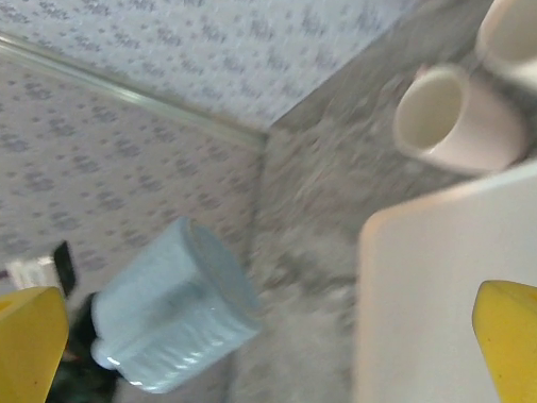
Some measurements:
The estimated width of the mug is 11 cm.
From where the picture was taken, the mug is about 26 cm away.
